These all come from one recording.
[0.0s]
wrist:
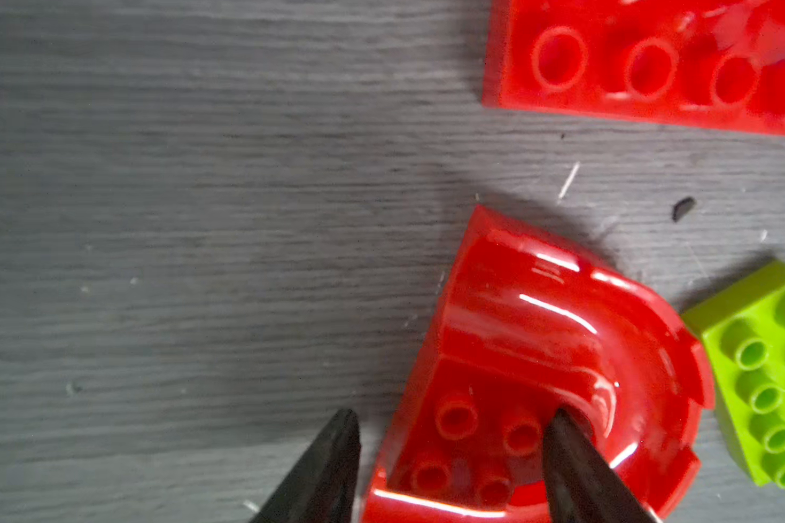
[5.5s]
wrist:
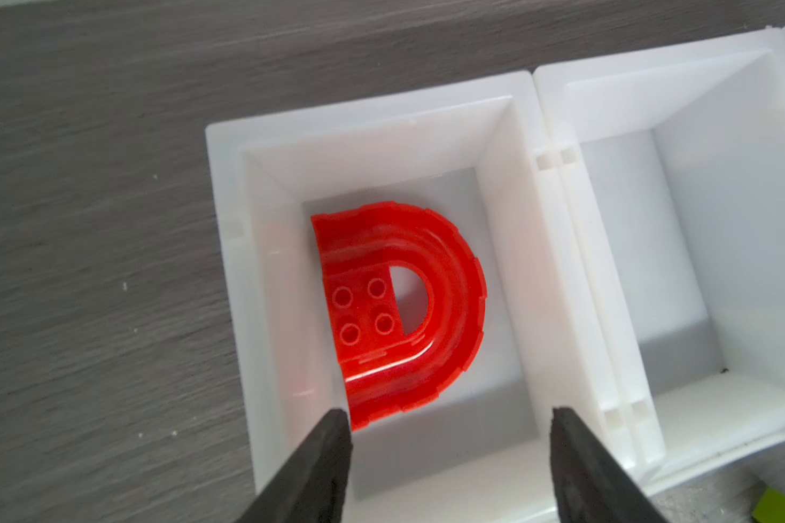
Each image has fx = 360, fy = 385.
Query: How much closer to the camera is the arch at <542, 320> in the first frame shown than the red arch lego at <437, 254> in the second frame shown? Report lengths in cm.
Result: 10.0
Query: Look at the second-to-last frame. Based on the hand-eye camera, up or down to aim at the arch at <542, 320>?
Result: up
